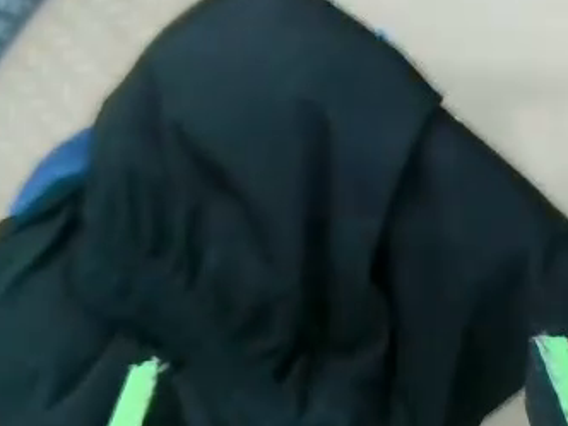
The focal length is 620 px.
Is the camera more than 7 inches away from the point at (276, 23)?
Yes

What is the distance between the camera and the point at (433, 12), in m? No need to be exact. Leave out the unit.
0.28

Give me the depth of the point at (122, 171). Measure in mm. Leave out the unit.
239

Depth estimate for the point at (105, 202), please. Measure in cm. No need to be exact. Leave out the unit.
24

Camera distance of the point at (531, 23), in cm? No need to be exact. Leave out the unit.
27

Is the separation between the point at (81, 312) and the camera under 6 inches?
No

